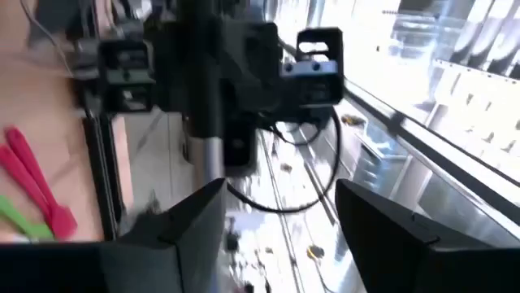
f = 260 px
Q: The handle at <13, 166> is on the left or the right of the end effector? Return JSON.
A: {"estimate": "left"}
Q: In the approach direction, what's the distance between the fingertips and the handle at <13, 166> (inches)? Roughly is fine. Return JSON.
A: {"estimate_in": 7}
